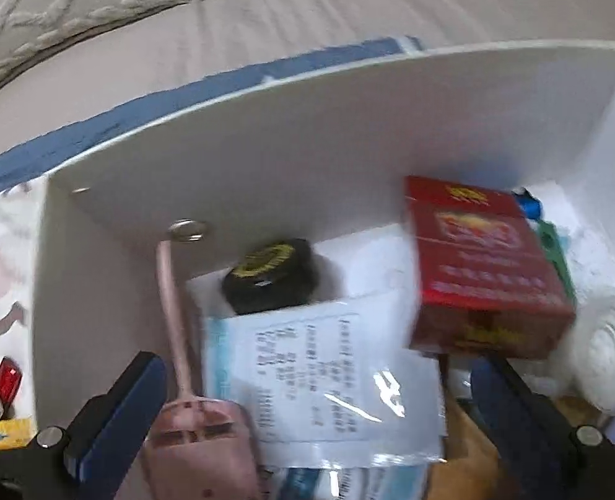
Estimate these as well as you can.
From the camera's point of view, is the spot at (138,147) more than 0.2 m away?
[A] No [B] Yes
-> A
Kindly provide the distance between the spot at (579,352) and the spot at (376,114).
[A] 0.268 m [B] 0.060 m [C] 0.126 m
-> C
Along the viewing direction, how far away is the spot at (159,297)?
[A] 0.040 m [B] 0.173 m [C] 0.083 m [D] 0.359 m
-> B
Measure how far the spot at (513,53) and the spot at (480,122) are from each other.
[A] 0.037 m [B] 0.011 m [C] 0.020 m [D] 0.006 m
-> A
